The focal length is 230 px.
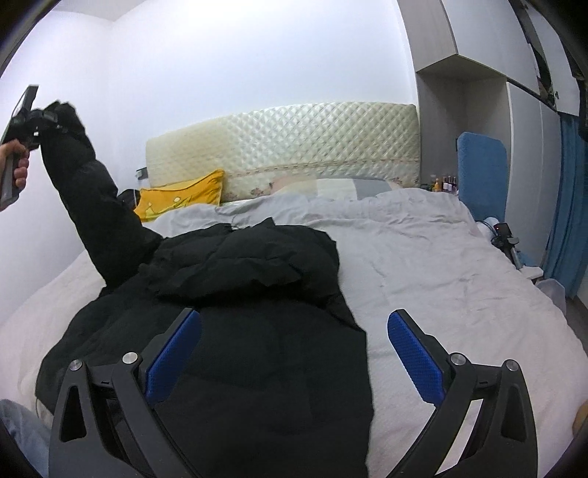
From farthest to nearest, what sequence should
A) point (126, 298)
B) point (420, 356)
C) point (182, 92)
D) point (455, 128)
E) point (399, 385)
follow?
point (182, 92) → point (455, 128) → point (126, 298) → point (399, 385) → point (420, 356)

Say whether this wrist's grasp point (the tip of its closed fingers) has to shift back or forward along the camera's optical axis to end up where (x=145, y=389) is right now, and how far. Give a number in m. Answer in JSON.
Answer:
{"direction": "back", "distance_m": 0.076}

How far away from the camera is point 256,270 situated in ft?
1.191

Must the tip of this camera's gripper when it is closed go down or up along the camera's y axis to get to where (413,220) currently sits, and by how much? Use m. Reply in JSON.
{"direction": "up", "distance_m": 0.125}

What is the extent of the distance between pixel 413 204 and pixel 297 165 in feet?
2.272

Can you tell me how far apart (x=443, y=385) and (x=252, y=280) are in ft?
1.068

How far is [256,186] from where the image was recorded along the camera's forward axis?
1277 mm

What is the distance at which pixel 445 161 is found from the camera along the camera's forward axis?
1125 millimetres

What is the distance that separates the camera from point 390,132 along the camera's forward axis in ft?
3.530

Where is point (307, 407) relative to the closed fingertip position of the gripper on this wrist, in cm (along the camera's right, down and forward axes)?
(1.5, 13.6, 6.6)

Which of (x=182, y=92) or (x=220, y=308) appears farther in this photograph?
(x=182, y=92)

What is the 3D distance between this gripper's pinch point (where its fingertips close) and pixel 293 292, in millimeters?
246

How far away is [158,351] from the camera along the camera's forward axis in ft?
0.229

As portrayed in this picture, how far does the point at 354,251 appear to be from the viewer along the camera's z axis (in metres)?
0.583

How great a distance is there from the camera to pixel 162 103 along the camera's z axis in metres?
1.151

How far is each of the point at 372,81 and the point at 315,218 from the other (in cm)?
102.5

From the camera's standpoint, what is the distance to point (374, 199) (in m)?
0.809

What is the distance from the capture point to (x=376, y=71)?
3.275ft

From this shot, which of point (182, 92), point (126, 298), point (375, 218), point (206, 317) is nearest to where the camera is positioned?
point (206, 317)

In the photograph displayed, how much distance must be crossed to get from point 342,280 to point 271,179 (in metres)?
0.930

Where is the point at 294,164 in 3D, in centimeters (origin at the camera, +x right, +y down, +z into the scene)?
(1.0, -45.6, 121.3)

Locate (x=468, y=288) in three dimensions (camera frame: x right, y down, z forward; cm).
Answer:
(38.5, 9.4, 37.6)

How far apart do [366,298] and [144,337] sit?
406 millimetres

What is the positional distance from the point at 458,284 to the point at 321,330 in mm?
337

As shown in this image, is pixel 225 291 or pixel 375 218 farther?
pixel 375 218

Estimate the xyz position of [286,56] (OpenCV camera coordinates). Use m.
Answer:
(-0.038, -1.143, 1.008)

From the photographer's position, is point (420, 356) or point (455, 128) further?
point (455, 128)
